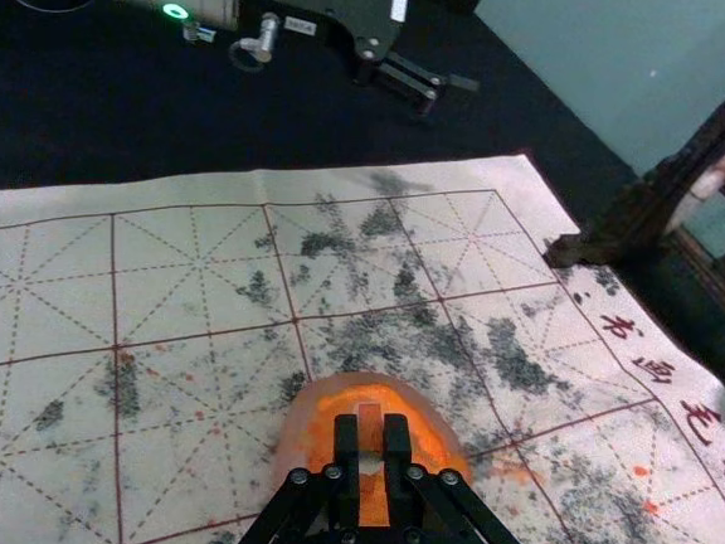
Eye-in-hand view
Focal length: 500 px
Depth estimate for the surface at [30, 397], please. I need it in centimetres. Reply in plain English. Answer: Along the camera's viewing axis, the surface at [30, 397] is 23.4 centimetres out.
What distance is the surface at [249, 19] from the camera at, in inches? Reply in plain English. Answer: The surface at [249, 19] has a depth from the camera of 11.3 inches.
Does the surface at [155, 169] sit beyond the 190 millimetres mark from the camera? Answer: Yes.
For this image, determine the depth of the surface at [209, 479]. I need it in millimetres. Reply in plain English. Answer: In this image, the depth of the surface at [209, 479] is roughly 228 millimetres.
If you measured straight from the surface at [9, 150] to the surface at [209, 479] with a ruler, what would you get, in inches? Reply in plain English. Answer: Measured in 3D, the distance from the surface at [9, 150] to the surface at [209, 479] is 10.8 inches.
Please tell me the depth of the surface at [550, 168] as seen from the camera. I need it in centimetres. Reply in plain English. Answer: Seen from the camera, the surface at [550, 168] lies at a depth of 45.4 centimetres.
